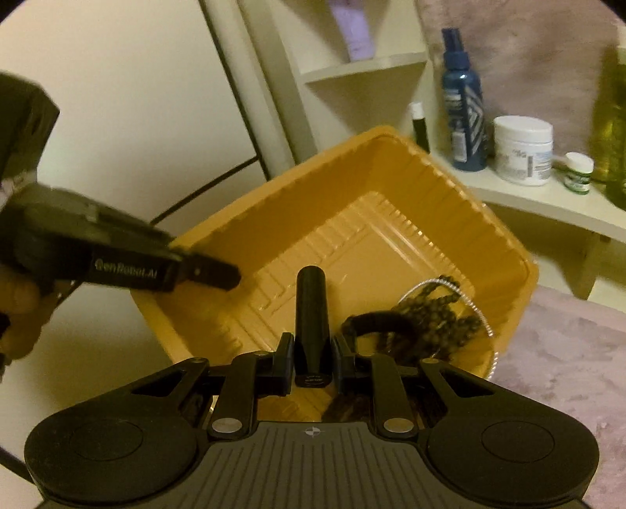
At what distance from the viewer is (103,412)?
5.1 cm

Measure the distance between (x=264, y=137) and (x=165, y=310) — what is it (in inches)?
16.77

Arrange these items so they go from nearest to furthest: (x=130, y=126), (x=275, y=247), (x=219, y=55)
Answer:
(x=275, y=247)
(x=130, y=126)
(x=219, y=55)

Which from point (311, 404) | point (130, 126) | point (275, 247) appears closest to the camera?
point (311, 404)

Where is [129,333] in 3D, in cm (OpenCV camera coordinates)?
(-33.8, 11.9, 46.5)

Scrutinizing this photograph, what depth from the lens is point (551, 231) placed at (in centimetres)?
27.0

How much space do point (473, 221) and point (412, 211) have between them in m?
0.066

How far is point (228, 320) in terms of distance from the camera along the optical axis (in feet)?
0.732

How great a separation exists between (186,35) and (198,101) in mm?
136

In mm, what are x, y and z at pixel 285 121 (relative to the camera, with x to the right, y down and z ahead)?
(-47, -277, 501)

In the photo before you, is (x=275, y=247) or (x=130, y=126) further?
(x=130, y=126)

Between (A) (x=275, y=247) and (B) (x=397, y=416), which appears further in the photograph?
(A) (x=275, y=247)

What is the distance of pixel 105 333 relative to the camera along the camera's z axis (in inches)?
16.96

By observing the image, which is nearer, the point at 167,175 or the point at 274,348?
the point at 274,348

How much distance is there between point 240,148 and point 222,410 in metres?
0.524

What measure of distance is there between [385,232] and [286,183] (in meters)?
0.117

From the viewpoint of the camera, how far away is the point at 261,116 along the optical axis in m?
0.467

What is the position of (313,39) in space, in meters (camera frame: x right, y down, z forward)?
(0.004, -0.291, 0.288)

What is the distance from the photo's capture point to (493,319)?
0.208 metres

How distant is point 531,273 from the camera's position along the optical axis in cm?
21.4

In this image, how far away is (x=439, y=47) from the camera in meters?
0.229

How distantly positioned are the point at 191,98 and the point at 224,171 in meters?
0.151

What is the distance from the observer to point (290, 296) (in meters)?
0.242
